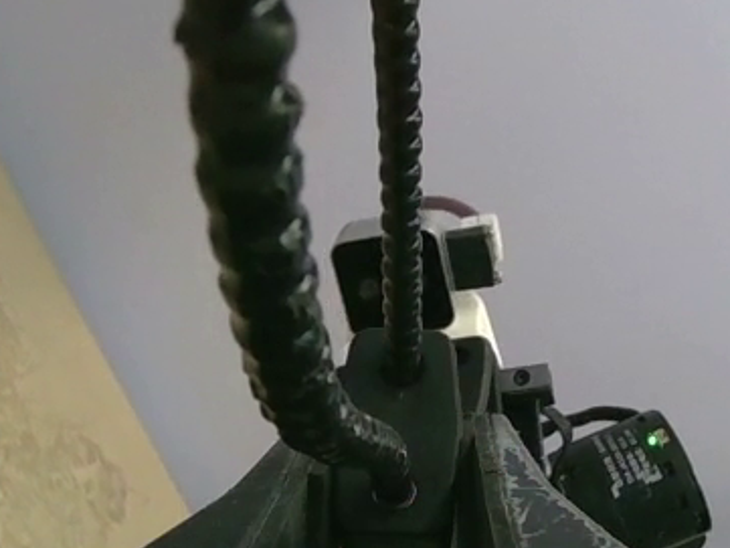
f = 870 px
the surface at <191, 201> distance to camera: 0.805 metres
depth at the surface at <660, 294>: 0.738 metres
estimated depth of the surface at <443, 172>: 0.764 metres
